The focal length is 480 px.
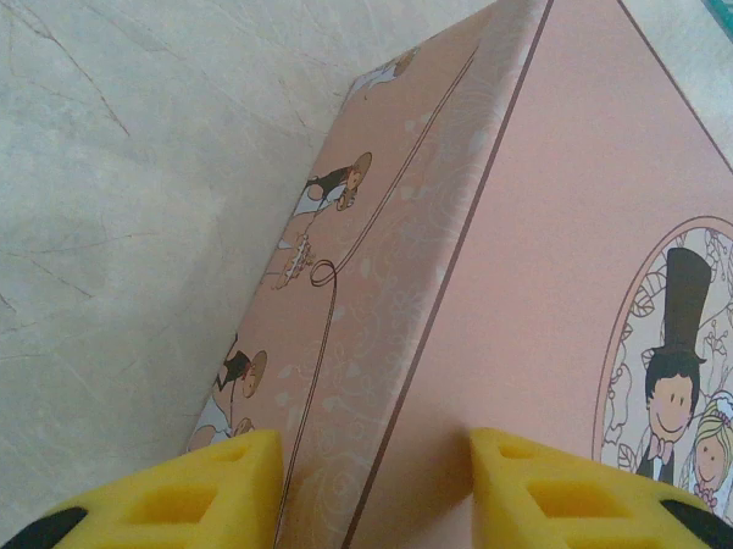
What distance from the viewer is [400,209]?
4.11 inches

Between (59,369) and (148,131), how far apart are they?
0.07 meters

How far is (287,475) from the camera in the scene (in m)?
0.10

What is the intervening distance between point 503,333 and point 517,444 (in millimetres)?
23

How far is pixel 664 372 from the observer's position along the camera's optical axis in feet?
0.44

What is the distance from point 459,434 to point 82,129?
12.1 cm

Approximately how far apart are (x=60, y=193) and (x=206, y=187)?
0.04 meters

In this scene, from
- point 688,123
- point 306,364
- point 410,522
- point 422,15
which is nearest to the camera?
point 410,522

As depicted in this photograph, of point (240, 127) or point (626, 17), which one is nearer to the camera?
point (626, 17)

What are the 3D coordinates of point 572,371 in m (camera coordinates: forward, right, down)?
(0.110, 0.047, 0.022)

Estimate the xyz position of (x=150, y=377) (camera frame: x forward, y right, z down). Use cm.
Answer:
(13.7, -6.2, 3.0)

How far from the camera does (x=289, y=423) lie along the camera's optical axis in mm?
102

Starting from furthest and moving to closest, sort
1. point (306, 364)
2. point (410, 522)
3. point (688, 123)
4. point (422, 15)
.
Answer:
point (422, 15), point (688, 123), point (306, 364), point (410, 522)

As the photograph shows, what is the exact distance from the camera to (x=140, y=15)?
13.2 cm

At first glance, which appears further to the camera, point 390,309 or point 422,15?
point 422,15

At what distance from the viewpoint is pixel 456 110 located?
0.340ft

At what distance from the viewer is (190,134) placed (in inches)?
5.55

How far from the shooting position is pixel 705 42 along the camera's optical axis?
32.2 centimetres

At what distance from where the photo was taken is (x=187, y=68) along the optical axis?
140mm

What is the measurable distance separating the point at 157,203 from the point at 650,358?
0.14 meters

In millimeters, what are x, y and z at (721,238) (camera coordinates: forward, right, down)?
(151, 113, -11)

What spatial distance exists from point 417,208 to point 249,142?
0.249 ft

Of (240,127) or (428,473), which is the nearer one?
(428,473)
